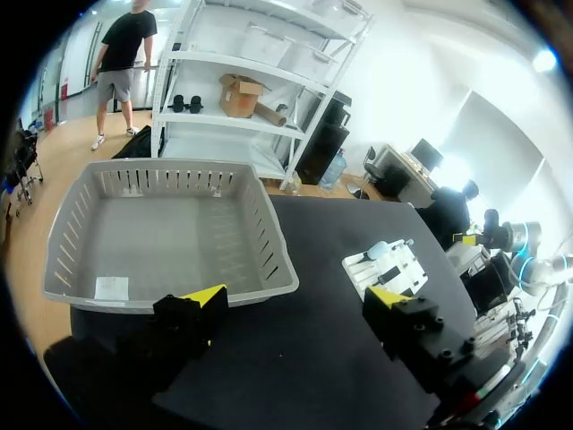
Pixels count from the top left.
Q1. The spot at pixel 312,121 — depth? Reply in plain English.
A1. The camera is 1.30 metres from the spot at pixel 312,121.

Q2. Which is closest to the camera between the spot at pixel 408,305 and the spot at pixel 261,304? Reply in plain English.
A2. The spot at pixel 408,305 is nearer the lens.

Q3. farther from camera: the spot at pixel 363,158 or the spot at pixel 373,272? Reply in plain English.
A3. Probably the spot at pixel 363,158.

